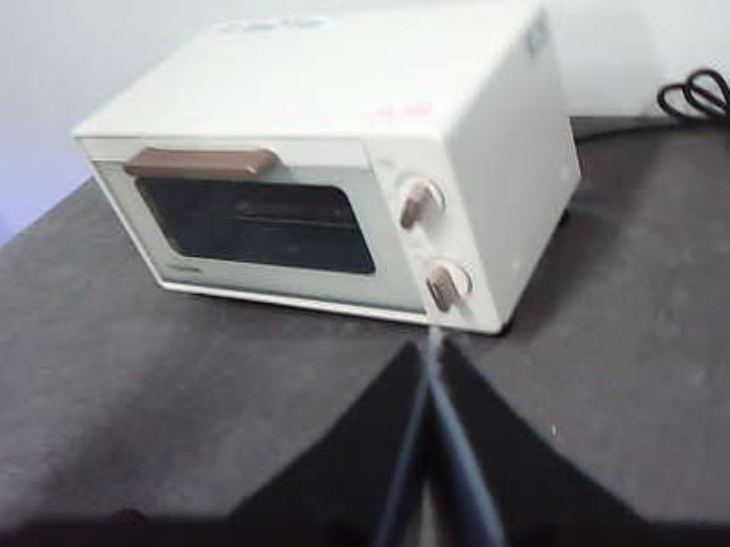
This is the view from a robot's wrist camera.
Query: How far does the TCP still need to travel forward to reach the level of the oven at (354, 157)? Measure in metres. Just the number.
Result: 0.423
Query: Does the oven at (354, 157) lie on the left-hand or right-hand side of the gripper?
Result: left
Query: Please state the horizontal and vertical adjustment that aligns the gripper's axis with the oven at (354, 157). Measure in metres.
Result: left 0.052, down 0.104
